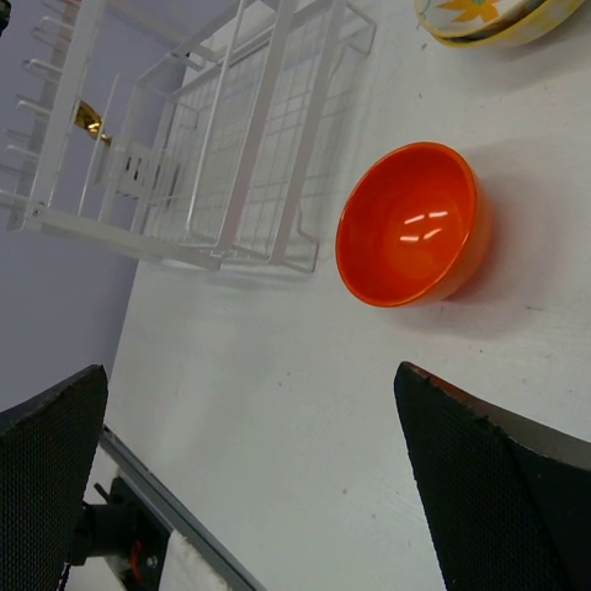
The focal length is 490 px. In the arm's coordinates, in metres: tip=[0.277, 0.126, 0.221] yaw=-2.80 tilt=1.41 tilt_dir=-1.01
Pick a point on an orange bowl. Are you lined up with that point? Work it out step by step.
Orange bowl: pixel (414, 222)
Where the gripper would land if lowered vertically: (568, 427)
Offset right in the image ≈ -0.053 m
Offset up in the image ≈ 0.148 m
Image right, in the arm's axes = (cos(yaw), sin(yaw)) = (cos(-2.80), sin(-2.80)) = (-0.942, -0.335)
Image up, in the arm's axes = (-sin(yaw), cos(yaw)) = (0.335, -0.942)
Move = offset right * image right + offset up * image up = -0.053 * (-0.942, -0.335) + 0.148 * (0.335, -0.942) = (0.100, -0.122) m
Goal = tip + move = (0.277, 0.126) + (0.100, -0.122) = (0.377, 0.004) m
Length of the move = sqrt(0.100^2 + (-0.122)^2) = 0.158 m
Lined up (within 0.02 m)? 0.158 >= 0.02, so no
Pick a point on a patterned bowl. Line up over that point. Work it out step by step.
Patterned bowl: pixel (532, 24)
Where the gripper would land if lowered vertically: (568, 427)
Offset right in the image ≈ 0.058 m (measured in the arm's xy plane; from this camera angle, the point appears left of the landing spot)
Offset up in the image ≈ 0.219 m
Image right, in the arm's axes = (cos(yaw), sin(yaw)) = (cos(-2.80), sin(-2.80)) = (-0.942, -0.335)
Image up, in the arm's axes = (-sin(yaw), cos(yaw)) = (0.335, -0.942)
Move = offset right * image right + offset up * image up = 0.058 * (-0.942, -0.335) + 0.219 * (0.335, -0.942) = (0.019, -0.226) m
Goal = tip + move = (0.277, 0.126) + (0.019, -0.226) = (0.296, -0.100) m
Length of the move = sqrt(0.019^2 + (-0.226)^2) = 0.227 m
Lined up before the move (within 0.02 m)? 0.227 >= 0.02, so no
